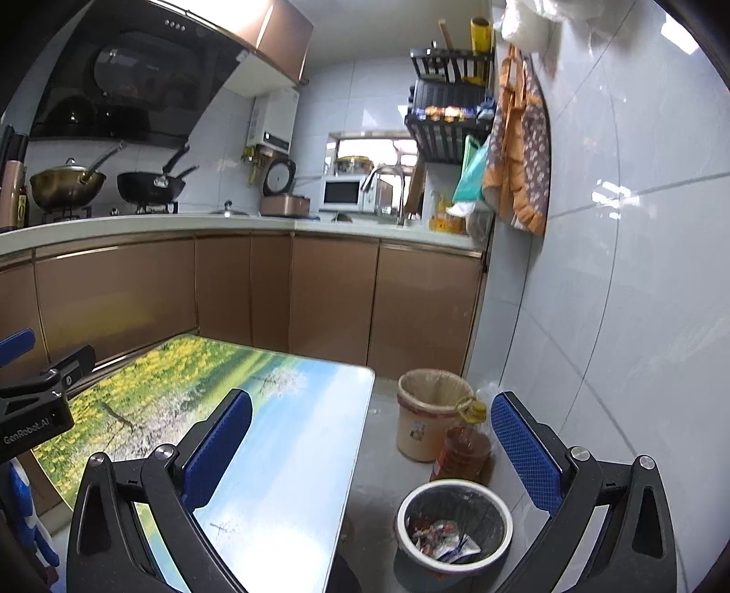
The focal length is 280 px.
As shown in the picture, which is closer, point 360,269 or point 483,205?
point 483,205

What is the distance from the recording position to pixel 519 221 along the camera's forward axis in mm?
771

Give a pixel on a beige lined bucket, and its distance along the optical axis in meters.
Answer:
(430,412), 0.836 meters

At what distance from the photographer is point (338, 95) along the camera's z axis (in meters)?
1.632

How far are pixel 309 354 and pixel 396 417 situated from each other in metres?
0.576

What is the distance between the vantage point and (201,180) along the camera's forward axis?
1.267m

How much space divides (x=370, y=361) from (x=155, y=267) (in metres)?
1.029

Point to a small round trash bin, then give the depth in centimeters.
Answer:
[454,524], 49.6 centimeters

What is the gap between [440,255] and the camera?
1.149m

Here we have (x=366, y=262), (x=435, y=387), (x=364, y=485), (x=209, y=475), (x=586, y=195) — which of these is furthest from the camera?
(x=366, y=262)

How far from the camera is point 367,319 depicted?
4.330ft

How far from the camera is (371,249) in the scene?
1.239 meters

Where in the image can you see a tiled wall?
[616, 319]

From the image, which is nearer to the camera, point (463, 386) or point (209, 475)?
point (209, 475)

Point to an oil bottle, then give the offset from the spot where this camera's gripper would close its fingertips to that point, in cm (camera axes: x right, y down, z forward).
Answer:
[466,449], offset (27.6, 36.9, 59.8)

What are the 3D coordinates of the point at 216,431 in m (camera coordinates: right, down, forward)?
(-0.051, 0.039, 0.076)

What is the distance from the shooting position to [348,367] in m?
0.662

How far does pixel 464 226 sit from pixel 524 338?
0.961m

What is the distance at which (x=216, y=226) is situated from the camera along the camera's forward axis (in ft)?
2.790

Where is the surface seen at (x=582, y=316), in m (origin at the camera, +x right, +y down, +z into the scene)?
(0.388, 0.010, 0.414)

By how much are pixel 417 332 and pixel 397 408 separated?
0.369 metres
